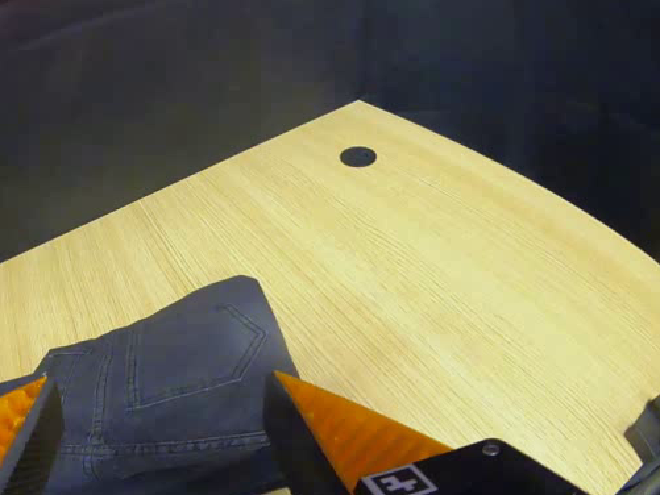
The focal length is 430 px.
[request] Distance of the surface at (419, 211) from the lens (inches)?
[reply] 21.4 in.
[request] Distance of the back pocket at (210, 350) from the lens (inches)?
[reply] 14.4 in.
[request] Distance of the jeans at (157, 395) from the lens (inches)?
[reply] 13.0 in.
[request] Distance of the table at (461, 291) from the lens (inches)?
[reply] 17.5 in.
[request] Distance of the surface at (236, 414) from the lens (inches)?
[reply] 12.7 in.
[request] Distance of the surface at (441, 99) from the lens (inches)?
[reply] 33.1 in.
